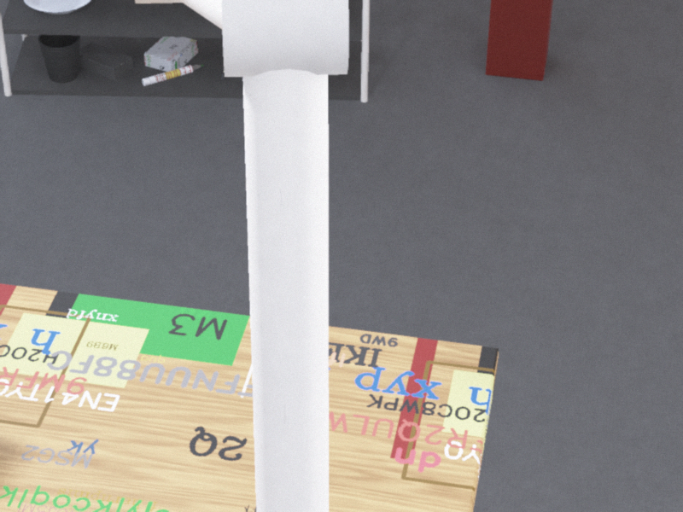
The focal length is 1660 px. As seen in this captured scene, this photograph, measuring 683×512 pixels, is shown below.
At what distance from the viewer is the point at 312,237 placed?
0.817m

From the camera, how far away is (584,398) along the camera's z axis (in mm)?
2655

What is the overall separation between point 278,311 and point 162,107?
2.519 meters

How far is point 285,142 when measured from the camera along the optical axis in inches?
30.88

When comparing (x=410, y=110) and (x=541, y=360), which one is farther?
(x=410, y=110)

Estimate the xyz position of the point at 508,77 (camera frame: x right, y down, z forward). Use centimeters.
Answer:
(34.4, -36.8, 340.8)

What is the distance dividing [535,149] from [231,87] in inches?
24.81

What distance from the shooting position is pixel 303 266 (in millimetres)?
822

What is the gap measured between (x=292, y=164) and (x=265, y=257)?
5.6 centimetres

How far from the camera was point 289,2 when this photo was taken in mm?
747

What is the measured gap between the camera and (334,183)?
311.0cm

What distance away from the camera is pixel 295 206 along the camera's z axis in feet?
2.634

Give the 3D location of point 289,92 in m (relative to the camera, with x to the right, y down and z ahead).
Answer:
(-0.024, -0.076, 0.770)

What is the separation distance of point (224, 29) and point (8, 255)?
7.386ft

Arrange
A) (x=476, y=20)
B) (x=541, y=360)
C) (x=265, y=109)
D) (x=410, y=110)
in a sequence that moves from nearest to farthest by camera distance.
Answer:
(x=265, y=109)
(x=541, y=360)
(x=410, y=110)
(x=476, y=20)

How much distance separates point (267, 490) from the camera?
90.0 cm

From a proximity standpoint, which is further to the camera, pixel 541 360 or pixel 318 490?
pixel 541 360

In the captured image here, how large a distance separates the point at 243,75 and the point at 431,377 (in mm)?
689

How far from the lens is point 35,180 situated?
3110 millimetres

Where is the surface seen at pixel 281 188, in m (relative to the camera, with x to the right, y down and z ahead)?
(-0.029, -0.033, 0.797)

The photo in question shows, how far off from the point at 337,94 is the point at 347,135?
13.3 cm

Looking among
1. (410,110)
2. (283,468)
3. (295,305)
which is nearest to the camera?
(295,305)

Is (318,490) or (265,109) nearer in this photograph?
(265,109)
